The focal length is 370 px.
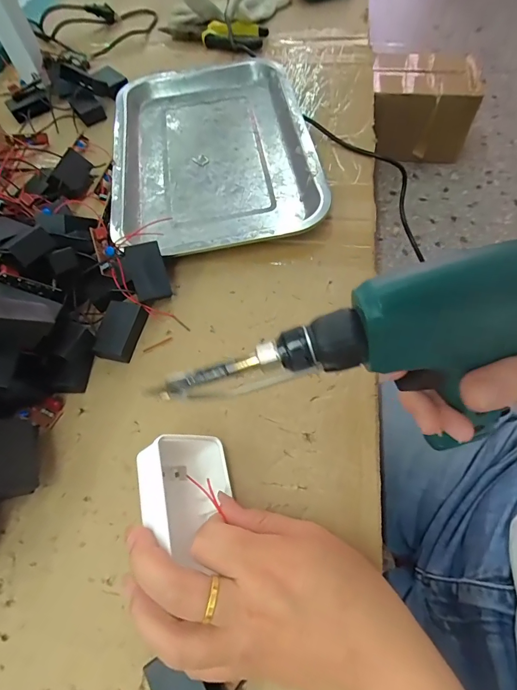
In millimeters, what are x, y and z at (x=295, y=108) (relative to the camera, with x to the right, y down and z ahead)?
(42, -268, 417)

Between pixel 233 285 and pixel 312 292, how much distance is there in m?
0.071

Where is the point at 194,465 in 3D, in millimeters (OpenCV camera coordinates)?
(-44, 83, 253)

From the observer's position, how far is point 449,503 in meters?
0.375

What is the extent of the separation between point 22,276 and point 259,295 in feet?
0.603

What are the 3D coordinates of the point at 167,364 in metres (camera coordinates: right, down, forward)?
(-0.075, 0.016, 0.302)

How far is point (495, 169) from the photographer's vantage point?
1556 mm

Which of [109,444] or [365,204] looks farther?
[365,204]

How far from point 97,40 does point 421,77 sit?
4.475ft

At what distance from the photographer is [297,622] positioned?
0.170 metres

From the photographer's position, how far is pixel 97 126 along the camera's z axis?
1.516ft

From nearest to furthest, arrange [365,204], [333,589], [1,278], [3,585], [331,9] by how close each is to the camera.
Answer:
1. [333,589]
2. [3,585]
3. [1,278]
4. [365,204]
5. [331,9]

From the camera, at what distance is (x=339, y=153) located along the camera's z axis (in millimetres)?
405

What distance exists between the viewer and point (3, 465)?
0.233m

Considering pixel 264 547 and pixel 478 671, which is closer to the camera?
pixel 264 547

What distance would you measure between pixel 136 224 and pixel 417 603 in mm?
450

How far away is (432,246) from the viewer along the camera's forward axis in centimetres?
137.6

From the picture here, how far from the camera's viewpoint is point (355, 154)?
40.2 cm

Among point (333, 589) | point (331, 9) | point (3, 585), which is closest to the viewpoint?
point (333, 589)

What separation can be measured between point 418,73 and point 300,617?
184.6cm

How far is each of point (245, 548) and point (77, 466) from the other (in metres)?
0.153

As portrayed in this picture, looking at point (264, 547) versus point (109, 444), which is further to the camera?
point (109, 444)

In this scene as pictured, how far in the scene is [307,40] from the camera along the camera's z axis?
544mm
